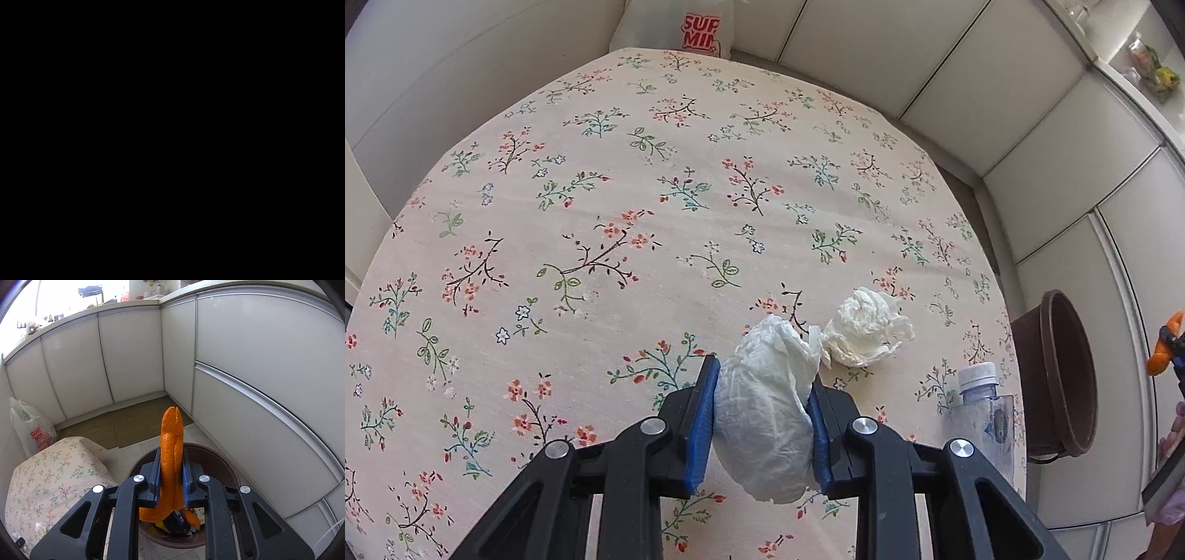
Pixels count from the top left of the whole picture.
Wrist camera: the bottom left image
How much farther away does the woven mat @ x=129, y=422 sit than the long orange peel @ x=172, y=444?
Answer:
The woven mat @ x=129, y=422 is farther by 767 millimetres.
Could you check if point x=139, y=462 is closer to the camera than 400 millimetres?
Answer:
yes
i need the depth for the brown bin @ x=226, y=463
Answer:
The depth is 291 millimetres.
